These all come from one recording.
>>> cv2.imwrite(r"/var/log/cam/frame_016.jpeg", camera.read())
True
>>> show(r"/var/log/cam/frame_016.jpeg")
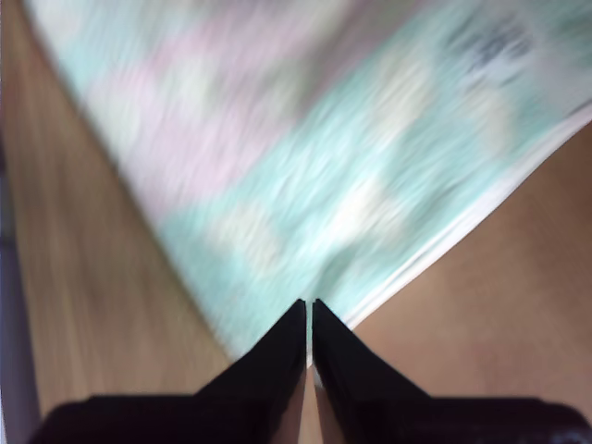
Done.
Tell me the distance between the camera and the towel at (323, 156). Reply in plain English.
Estimated at 188 millimetres.
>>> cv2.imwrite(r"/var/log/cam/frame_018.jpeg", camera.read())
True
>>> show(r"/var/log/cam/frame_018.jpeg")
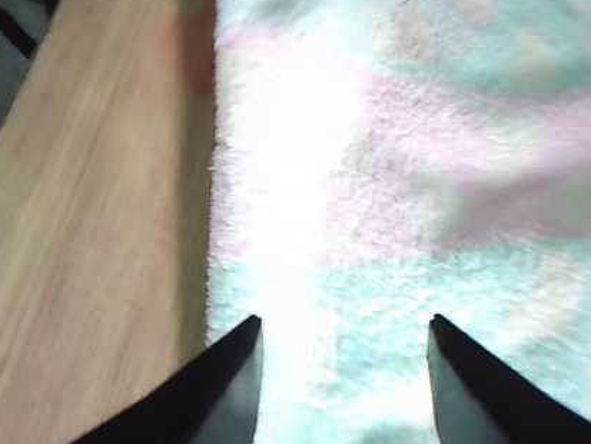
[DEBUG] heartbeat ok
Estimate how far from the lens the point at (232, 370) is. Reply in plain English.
Looks like 105 millimetres.
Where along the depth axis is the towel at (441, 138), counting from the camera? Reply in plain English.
256 millimetres.
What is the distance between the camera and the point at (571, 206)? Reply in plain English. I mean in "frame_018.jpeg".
Roughly 257 millimetres.
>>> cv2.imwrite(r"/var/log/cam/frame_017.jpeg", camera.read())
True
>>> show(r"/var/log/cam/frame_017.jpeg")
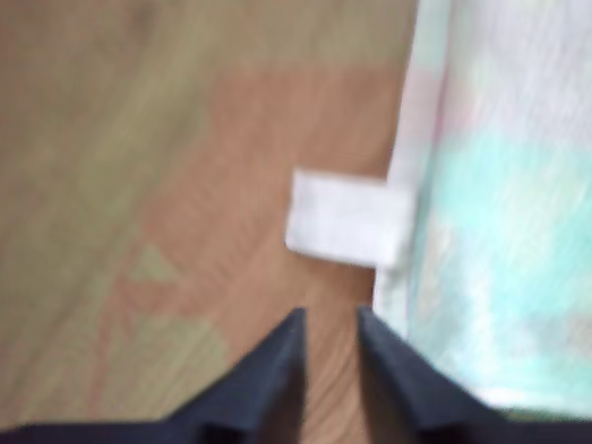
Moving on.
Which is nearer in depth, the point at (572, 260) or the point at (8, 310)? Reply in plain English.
The point at (572, 260) is the nearer one.
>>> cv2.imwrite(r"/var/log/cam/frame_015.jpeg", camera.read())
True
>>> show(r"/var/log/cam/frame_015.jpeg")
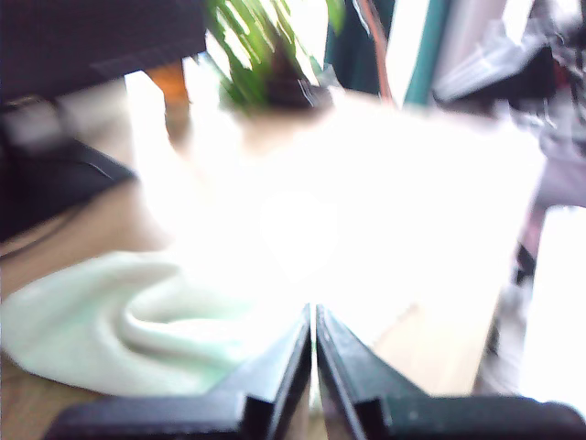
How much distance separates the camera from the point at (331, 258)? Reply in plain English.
Somewhere near 421 millimetres.
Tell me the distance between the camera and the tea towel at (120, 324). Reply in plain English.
Maybe 301 millimetres.
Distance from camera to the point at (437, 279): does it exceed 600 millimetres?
no
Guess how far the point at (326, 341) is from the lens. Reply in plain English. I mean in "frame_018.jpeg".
211 millimetres.
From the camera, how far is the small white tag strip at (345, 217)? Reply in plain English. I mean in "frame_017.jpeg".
About 192 millimetres.
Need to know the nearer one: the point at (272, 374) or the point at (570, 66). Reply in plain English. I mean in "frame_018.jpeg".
That would be the point at (272, 374).
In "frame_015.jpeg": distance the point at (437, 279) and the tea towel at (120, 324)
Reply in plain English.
I'd say 286 millimetres.
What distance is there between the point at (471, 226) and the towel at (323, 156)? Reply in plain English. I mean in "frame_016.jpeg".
About 69 millimetres, straight-line.
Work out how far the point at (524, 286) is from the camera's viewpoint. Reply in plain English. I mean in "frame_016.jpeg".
The camera is 167 millimetres from the point at (524, 286).
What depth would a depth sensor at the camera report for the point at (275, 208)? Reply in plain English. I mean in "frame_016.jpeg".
Its depth is about 185 millimetres.
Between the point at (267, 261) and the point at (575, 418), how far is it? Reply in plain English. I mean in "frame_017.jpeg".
Roughly 121 millimetres in a straight line.
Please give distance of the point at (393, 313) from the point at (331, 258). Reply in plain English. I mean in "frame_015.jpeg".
Roughly 86 millimetres.
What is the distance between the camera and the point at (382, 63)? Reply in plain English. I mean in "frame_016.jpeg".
It's roughly 197 millimetres from the lens.
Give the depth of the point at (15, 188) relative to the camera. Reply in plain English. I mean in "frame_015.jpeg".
It's roughly 479 millimetres from the lens.
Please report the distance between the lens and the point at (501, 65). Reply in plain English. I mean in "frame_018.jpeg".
The depth is 280 millimetres.
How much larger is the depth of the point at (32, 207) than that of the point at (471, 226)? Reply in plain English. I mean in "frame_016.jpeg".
The point at (32, 207) is 28 millimetres farther back.
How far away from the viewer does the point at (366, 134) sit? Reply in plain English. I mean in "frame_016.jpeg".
The point at (366, 134) sits about 189 millimetres away.
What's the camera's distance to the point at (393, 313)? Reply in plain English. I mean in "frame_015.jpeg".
Around 366 millimetres.
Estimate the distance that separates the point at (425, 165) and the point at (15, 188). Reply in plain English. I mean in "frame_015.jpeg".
Estimated: 531 millimetres.
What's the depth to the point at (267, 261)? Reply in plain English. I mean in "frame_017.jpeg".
Around 206 millimetres.
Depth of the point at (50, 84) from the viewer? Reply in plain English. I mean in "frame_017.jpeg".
It's 233 millimetres away.
